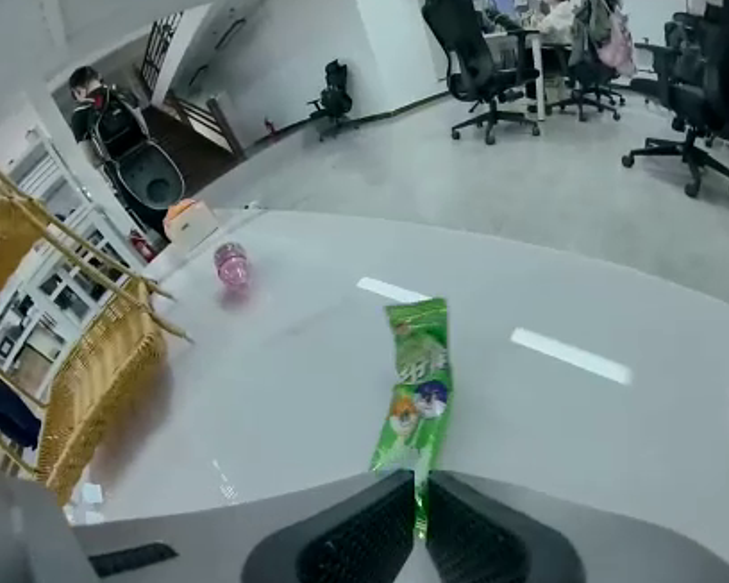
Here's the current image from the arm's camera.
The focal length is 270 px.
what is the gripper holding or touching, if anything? the end of a green packet
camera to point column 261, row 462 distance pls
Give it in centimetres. 13.7 cm
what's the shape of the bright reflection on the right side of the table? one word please rectangular
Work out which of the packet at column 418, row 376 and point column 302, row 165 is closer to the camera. the packet at column 418, row 376
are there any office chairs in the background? yes, there are several black office chairs in the background.
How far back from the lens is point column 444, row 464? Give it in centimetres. 10.0 cm
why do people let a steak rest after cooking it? resting helps the meat hold on to its juices when you cut it.
